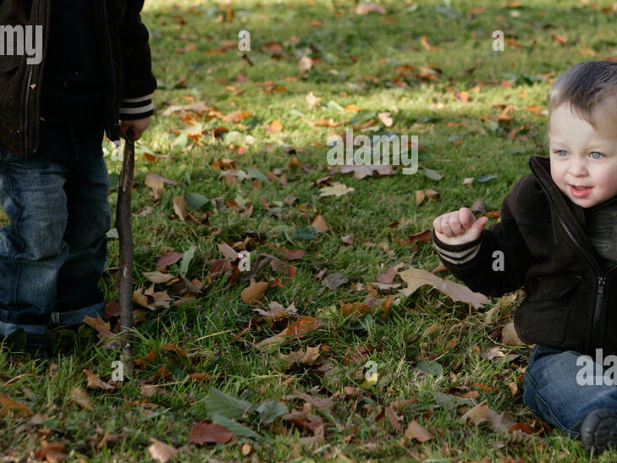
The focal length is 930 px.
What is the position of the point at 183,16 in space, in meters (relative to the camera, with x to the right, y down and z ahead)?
(-1.16, -1.99, 8.66)

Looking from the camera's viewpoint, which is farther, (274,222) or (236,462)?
(274,222)

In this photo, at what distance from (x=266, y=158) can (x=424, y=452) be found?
2665 mm

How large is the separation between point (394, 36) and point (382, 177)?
3194 millimetres

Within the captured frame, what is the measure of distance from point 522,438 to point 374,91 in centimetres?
390

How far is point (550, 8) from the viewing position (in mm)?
8983

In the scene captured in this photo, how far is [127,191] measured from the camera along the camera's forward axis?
12.2 ft

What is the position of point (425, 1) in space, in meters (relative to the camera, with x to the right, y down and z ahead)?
(1.17, -2.32, 9.26)

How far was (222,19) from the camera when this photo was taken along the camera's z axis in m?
8.55

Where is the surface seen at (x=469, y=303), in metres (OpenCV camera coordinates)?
(0.69, 0.31, 3.99)

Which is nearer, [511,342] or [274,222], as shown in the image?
[511,342]

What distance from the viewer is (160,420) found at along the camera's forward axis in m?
3.16

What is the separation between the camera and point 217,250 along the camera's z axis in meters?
4.34

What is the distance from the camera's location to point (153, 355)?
11.6 ft

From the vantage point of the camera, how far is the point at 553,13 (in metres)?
8.83

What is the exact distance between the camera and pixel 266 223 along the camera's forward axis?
458 cm

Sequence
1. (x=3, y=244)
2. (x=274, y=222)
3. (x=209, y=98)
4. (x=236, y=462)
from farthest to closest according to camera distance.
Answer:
(x=209, y=98)
(x=274, y=222)
(x=3, y=244)
(x=236, y=462)

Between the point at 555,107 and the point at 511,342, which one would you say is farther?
the point at 511,342

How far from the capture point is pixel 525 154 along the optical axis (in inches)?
213

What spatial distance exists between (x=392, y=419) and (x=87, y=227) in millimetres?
1462

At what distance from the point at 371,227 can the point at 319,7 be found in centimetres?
489

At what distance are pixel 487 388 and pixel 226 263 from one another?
1.36 meters

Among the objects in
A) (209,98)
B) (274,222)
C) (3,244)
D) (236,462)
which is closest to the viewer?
(236,462)
